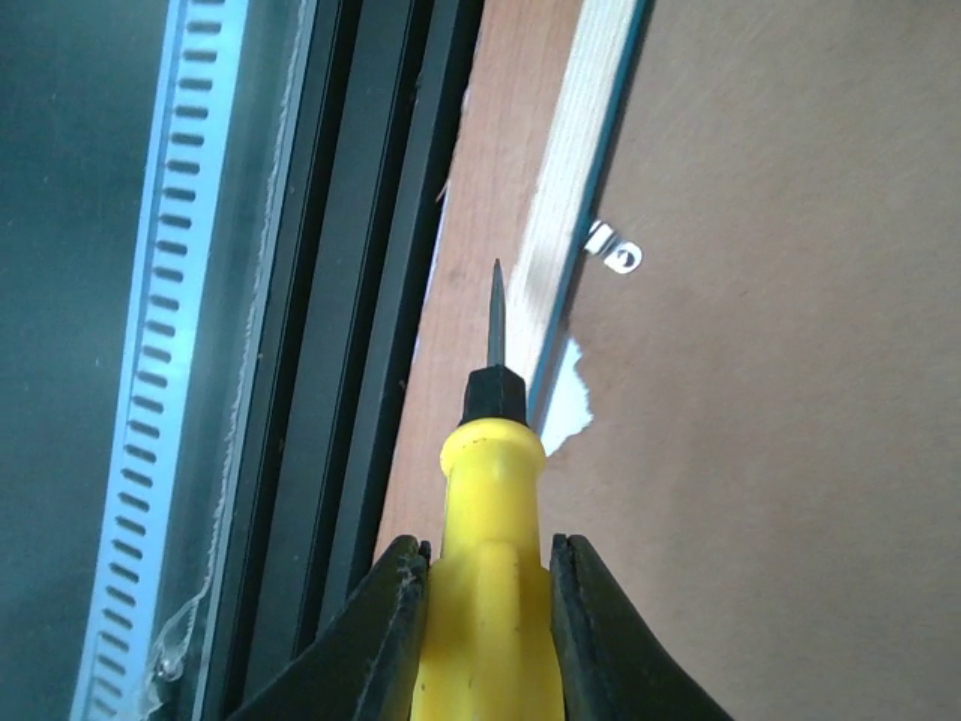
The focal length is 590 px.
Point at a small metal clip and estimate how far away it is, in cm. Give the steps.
Location: (622, 256)
Opposite edges: (589, 231), (636, 267)
Span in the image = sqrt((636 - 589)^2 + (267 - 231)^2) = 59 px
Actual span ≈ 1.8 cm
Distance = focal length * actual span / span in the image = 590 * 1.8 / 59 = 18.0 cm
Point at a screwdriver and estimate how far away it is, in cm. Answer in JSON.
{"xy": [488, 657], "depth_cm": 7.7}
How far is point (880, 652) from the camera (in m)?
0.16
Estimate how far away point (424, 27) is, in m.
0.20
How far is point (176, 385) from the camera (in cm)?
24.0
